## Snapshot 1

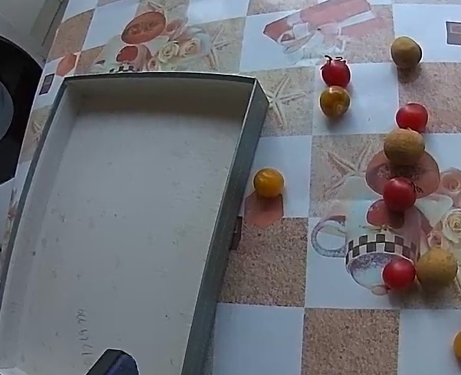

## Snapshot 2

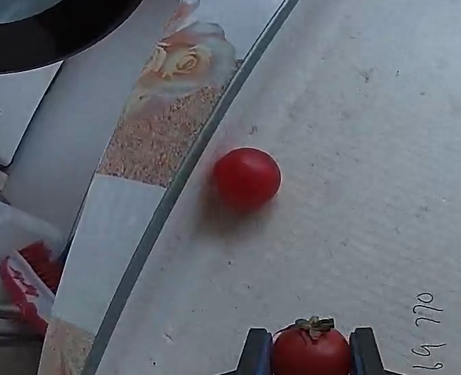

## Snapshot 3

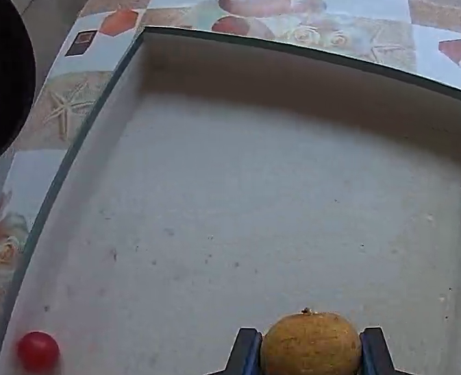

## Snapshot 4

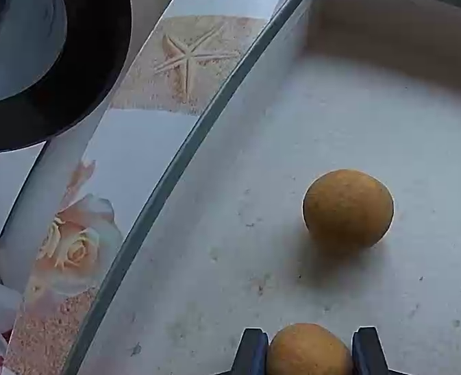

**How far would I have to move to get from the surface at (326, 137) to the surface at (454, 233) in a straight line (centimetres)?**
6

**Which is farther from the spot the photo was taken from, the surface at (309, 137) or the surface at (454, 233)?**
surface at (309, 137)

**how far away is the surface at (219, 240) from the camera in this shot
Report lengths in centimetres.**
15

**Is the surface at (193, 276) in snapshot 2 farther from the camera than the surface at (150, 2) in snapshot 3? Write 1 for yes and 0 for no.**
0

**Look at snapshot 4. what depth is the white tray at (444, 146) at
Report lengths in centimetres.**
14

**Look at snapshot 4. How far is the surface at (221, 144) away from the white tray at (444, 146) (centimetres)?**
8

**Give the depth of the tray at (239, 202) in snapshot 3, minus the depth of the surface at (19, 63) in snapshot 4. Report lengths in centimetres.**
-39

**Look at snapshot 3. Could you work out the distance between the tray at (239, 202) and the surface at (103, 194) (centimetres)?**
8

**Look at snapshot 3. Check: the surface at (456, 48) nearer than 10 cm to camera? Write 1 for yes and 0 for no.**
0

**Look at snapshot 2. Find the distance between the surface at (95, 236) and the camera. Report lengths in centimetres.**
17

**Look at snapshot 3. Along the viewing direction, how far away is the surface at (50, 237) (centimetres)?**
20

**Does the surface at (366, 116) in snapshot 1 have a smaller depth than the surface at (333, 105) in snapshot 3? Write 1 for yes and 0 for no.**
0

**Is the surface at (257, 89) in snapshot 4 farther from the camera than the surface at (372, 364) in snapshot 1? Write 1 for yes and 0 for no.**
0

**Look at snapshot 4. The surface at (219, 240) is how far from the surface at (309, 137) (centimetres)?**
5

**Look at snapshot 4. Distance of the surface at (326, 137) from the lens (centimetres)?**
16

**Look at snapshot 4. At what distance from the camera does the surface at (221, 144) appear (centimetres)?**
15

